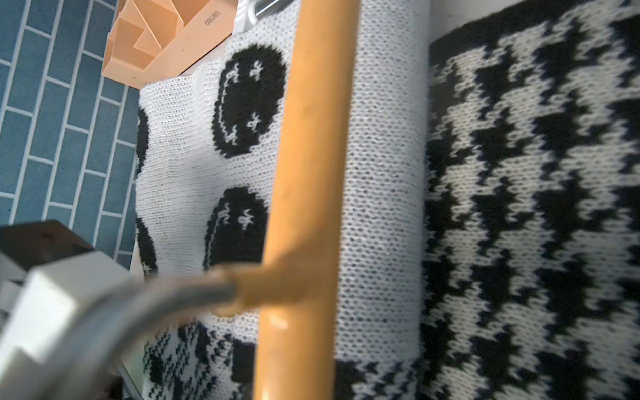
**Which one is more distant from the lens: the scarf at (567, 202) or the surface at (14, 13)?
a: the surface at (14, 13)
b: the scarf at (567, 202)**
a

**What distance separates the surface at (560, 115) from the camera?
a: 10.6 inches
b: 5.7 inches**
b

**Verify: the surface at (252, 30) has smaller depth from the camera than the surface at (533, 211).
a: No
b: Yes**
a

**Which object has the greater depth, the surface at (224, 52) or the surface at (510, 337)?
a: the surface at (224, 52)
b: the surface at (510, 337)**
a

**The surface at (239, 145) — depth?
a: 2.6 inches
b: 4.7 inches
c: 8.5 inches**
c

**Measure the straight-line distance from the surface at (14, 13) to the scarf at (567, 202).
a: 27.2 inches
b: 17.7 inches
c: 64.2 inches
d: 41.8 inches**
a

